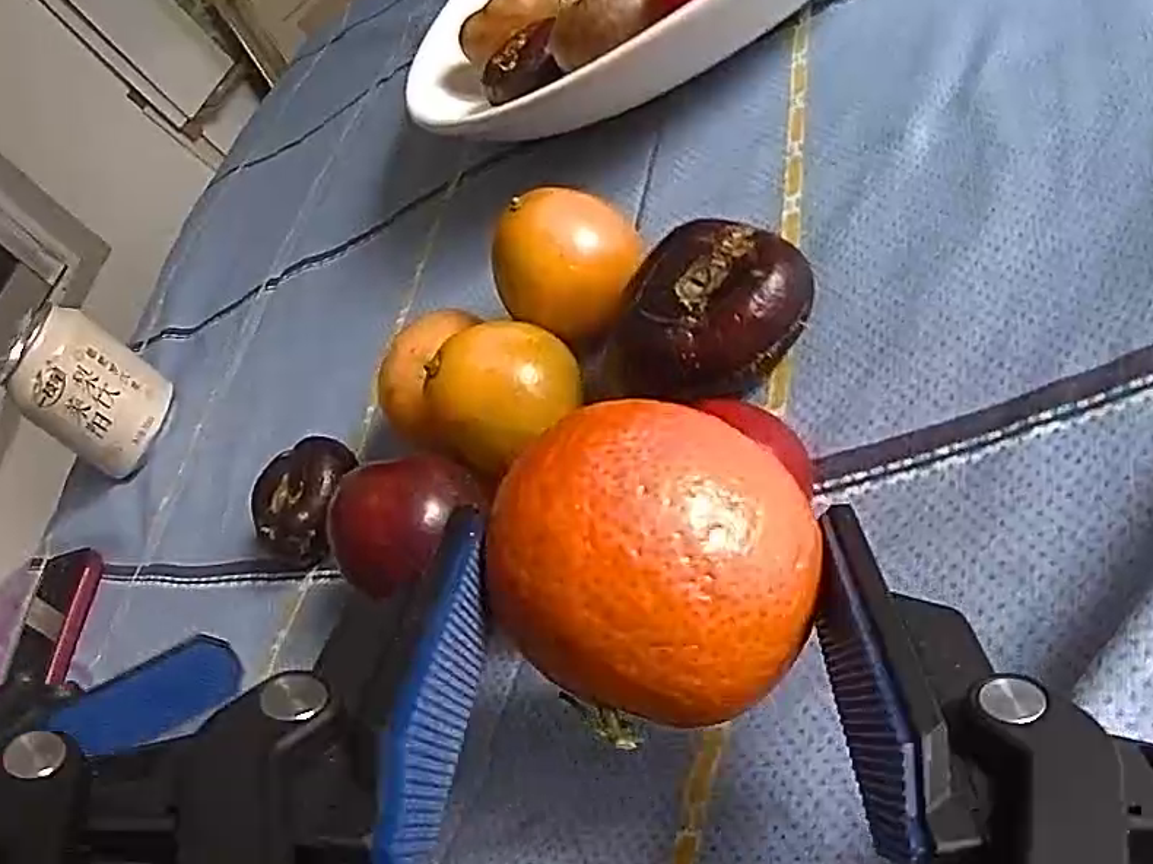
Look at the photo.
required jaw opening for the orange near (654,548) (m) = 0.04
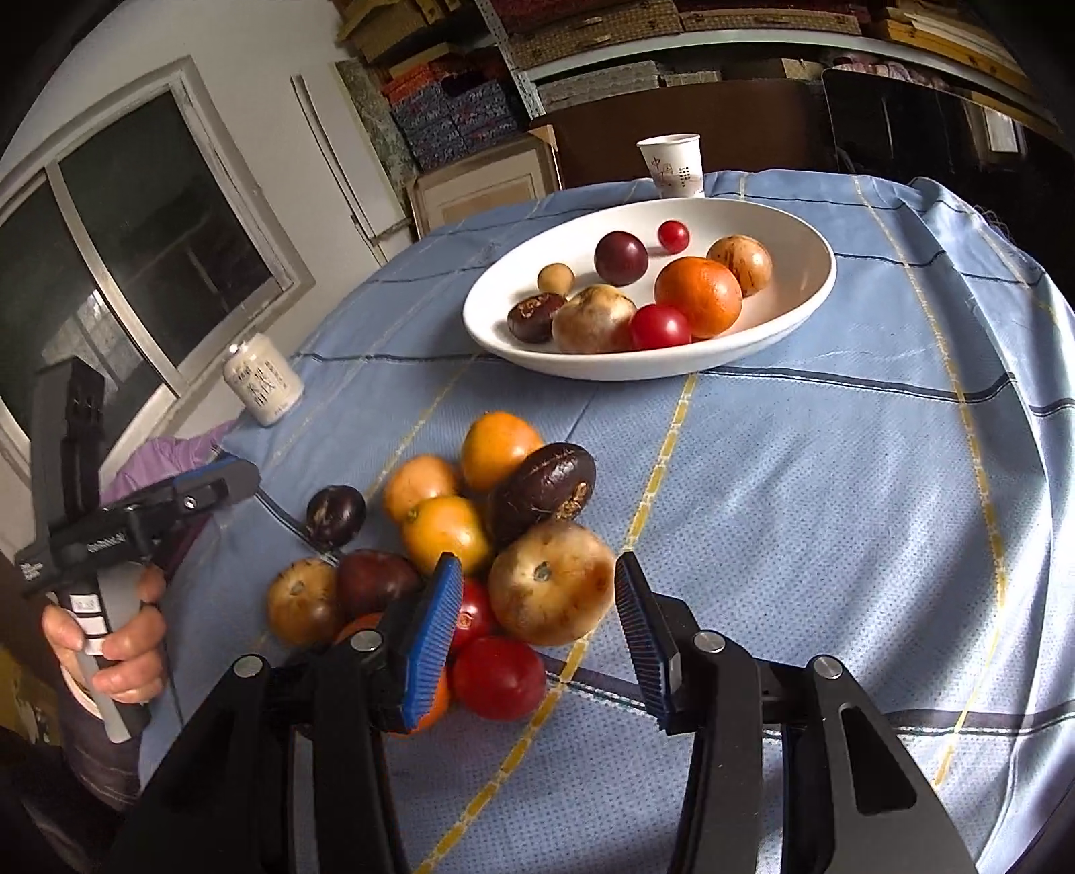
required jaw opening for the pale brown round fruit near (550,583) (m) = 0.04
